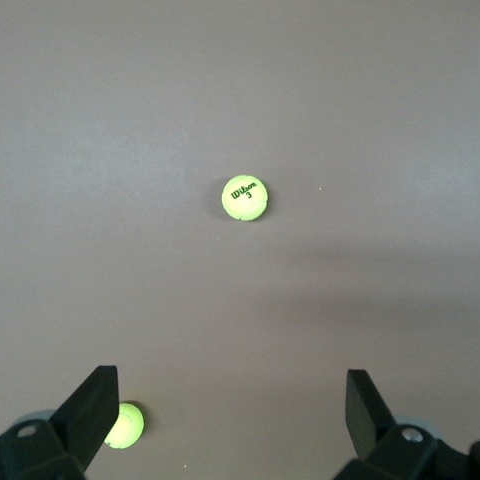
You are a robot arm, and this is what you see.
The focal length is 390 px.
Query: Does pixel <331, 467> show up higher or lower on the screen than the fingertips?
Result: lower
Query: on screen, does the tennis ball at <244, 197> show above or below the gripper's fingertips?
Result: above
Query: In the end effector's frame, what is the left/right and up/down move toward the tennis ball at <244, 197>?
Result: left: 0.4 in, up: 3.7 in
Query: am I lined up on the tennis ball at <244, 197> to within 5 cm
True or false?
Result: false
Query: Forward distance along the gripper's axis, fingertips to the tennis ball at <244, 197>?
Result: 16.3 in
